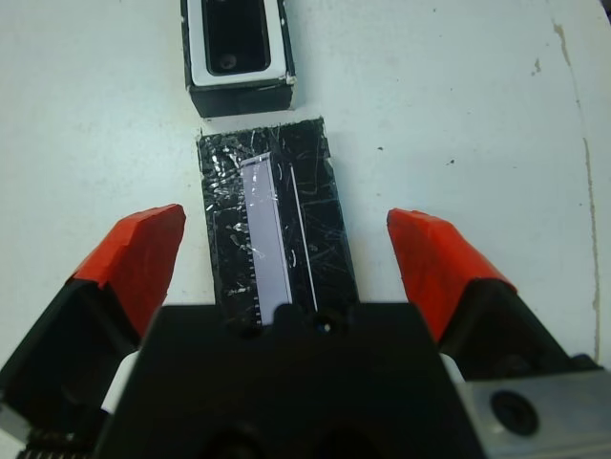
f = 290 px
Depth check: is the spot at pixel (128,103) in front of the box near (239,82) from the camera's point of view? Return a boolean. False
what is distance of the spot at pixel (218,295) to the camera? 4.5 inches.
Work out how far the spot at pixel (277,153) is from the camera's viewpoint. 4.8 inches.
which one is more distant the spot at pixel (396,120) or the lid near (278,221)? The spot at pixel (396,120).
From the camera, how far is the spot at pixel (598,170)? 5.7 inches.
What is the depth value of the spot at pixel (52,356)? 2.4 inches.
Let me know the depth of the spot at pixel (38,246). 5.6 inches.
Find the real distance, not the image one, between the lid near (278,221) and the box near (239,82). 2.6 inches.
